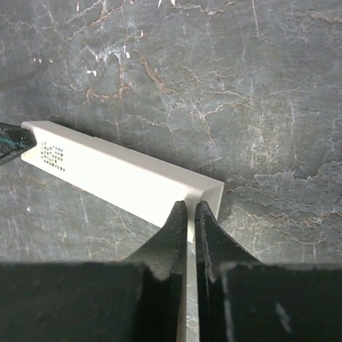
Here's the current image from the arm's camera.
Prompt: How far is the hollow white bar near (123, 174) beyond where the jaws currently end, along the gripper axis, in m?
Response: 0.022m

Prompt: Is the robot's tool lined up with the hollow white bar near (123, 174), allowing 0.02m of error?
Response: No

